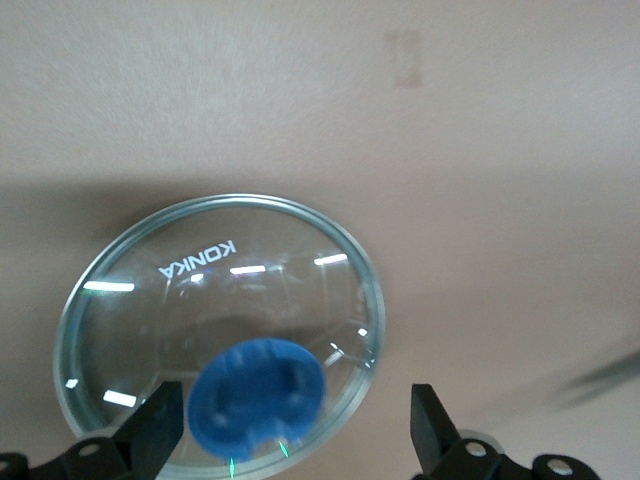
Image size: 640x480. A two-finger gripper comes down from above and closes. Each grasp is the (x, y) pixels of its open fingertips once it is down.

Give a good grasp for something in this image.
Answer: [[169, 406], [328, 344]]

